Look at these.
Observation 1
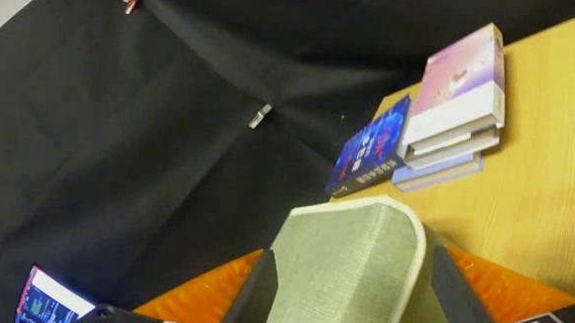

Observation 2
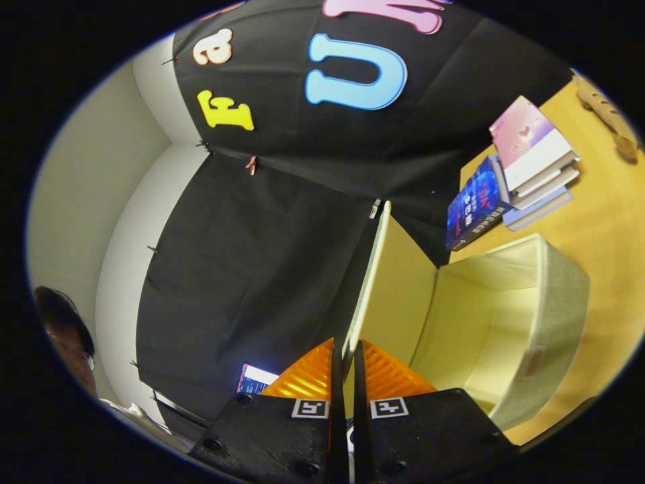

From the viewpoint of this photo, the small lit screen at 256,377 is 74.4 cm away.
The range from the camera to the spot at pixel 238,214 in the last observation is 113.2 cm.
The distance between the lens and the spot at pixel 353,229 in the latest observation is 106.7 cm.
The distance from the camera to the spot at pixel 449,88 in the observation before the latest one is 45.5 cm.
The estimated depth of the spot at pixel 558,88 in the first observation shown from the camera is 35.3 cm.
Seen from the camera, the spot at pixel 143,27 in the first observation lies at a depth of 115.7 cm.
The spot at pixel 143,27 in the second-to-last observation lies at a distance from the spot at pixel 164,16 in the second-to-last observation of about 10.3 cm.
